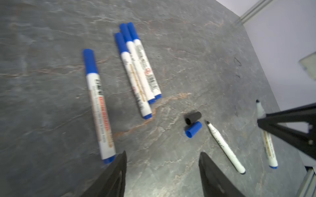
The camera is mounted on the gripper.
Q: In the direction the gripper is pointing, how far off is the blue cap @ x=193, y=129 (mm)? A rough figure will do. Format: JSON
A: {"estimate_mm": 87}
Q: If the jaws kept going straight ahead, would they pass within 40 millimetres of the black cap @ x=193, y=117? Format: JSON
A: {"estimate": false}
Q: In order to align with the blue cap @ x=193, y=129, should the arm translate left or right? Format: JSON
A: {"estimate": "right"}
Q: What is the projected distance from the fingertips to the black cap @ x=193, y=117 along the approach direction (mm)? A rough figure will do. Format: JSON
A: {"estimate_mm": 103}
